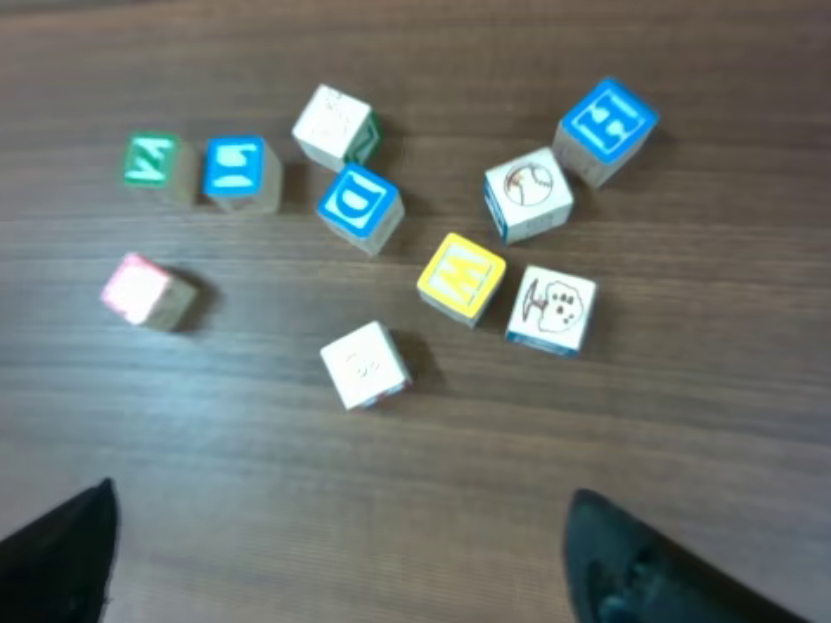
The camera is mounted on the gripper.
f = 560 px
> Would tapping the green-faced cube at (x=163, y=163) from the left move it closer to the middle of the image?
Yes
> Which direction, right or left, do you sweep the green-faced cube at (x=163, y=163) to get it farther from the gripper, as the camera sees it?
Left
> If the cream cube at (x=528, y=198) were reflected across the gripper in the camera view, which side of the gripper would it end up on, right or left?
Left
